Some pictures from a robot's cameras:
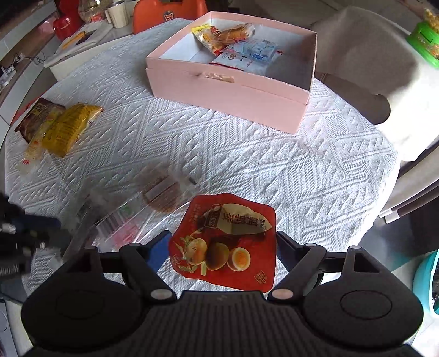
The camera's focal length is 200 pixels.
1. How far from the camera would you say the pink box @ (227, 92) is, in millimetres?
The camera's distance to the pink box @ (227, 92) comes out to 215 mm.
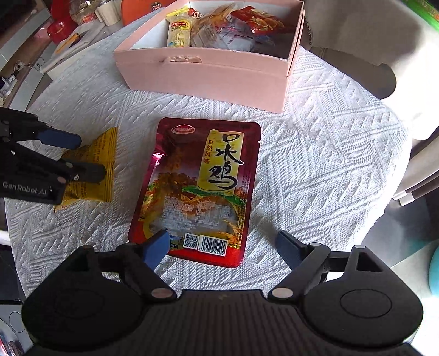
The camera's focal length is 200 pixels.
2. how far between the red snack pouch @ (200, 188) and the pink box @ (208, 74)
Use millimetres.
The real-world distance between the red snack pouch @ (200, 188) and the pink box @ (208, 74) is approximately 109 mm.
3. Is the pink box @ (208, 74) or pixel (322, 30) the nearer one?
Comparing the pink box @ (208, 74) with pixel (322, 30), the nearer to the camera is the pink box @ (208, 74).
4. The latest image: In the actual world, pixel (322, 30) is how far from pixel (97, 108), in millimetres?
The direct distance between pixel (322, 30) and pixel (97, 108) works out to 491 mm.
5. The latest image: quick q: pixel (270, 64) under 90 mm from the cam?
no
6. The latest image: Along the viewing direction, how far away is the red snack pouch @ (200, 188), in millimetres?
Relative to the camera, the red snack pouch @ (200, 188) sits at a depth of 163 mm.
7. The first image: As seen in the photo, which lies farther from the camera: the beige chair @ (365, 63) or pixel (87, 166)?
For the beige chair @ (365, 63) versus pixel (87, 166), the deeper object is the beige chair @ (365, 63).
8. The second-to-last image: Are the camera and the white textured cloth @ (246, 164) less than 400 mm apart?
yes
